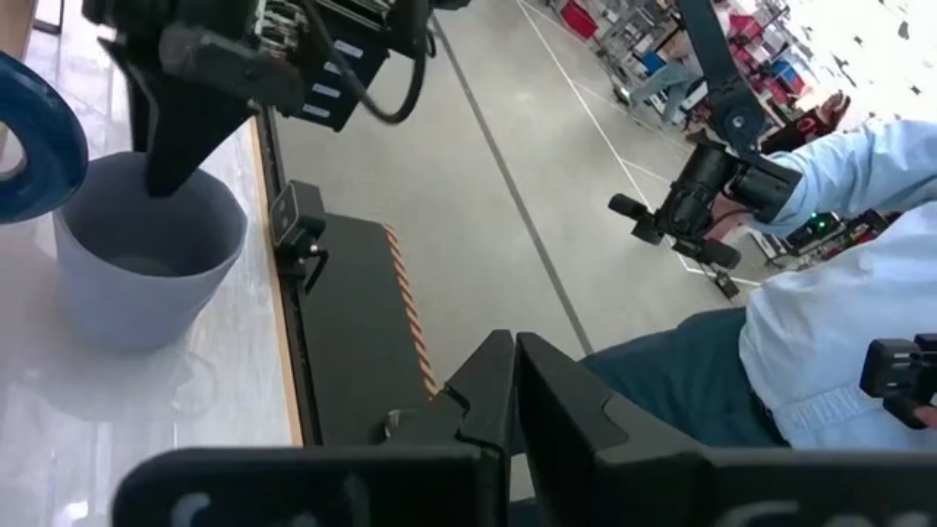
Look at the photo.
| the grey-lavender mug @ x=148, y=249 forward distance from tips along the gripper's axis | 20.7 centimeters |
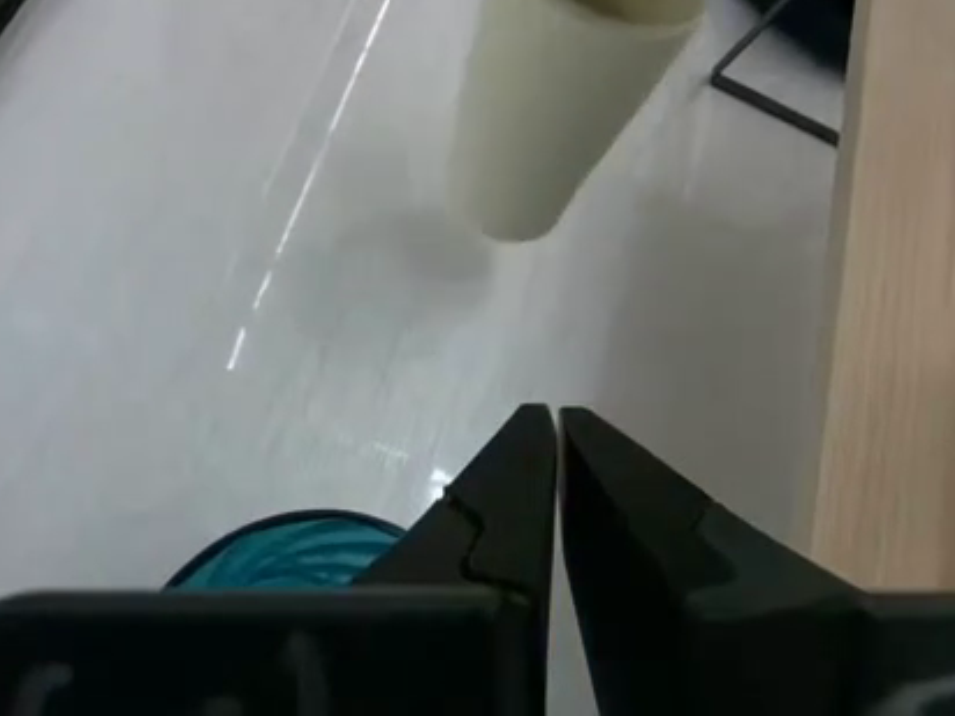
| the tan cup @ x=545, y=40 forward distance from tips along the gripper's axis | 16.6 centimeters |
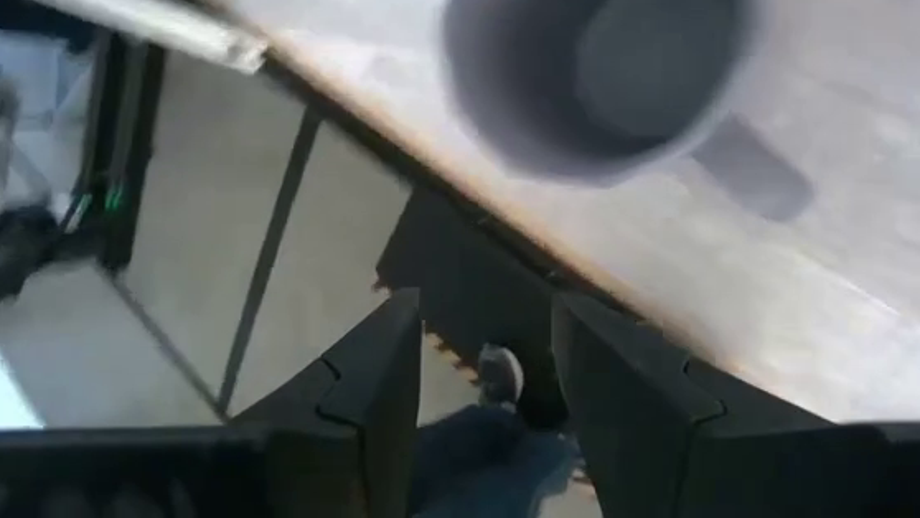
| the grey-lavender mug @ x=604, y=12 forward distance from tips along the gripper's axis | 14.8 centimeters |
